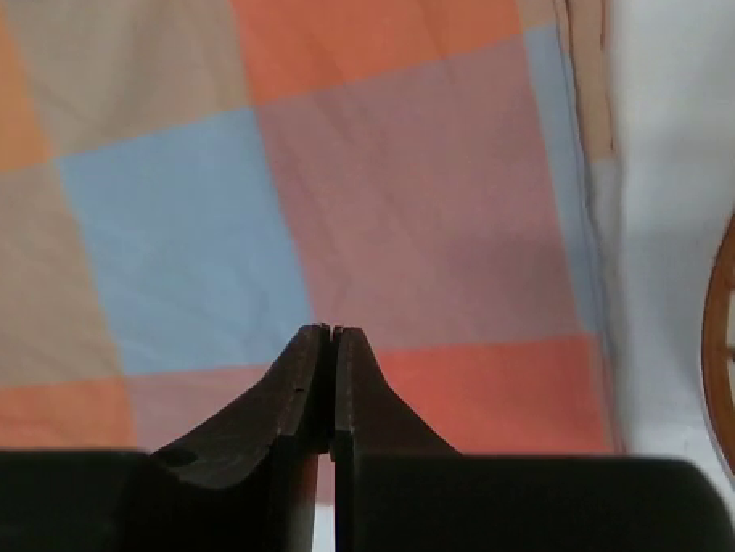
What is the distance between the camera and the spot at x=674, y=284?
21.1 centimeters or so.
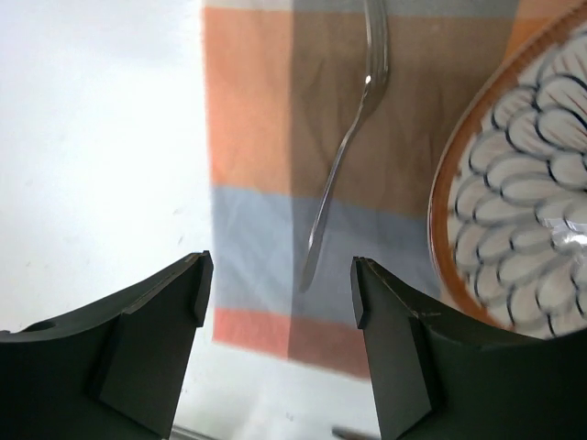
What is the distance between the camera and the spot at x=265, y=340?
28.7 centimeters or so.
